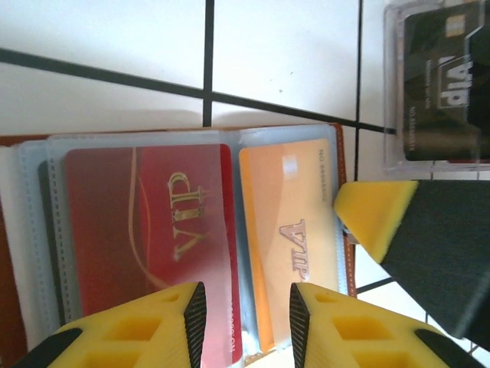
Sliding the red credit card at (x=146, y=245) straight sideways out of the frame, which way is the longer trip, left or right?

right

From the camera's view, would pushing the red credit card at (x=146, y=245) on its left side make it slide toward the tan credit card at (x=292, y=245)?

yes

